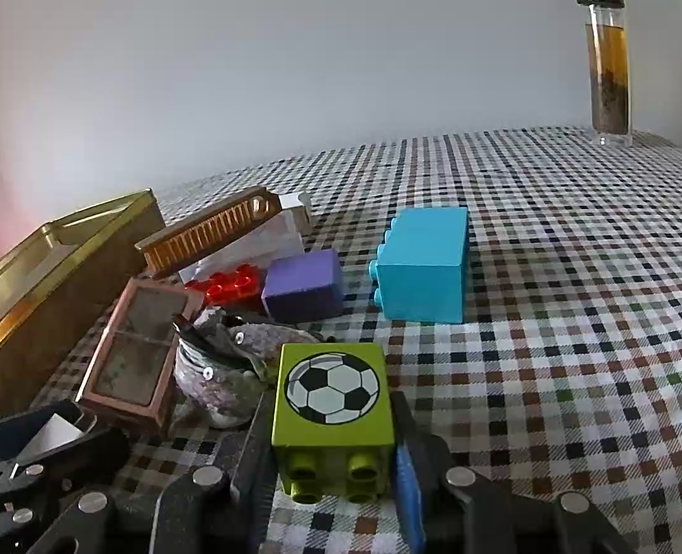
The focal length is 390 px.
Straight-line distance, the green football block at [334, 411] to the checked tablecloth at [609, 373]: four inches.
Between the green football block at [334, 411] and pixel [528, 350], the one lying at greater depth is pixel [528, 350].
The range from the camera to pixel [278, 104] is twenty inches.
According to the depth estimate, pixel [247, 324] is six inches from the camera.
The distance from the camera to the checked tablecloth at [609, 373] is five inches.
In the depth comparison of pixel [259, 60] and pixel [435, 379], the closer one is pixel [435, 379].
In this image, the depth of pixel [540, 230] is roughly nine inches.
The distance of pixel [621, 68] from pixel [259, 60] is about eighteen inches.
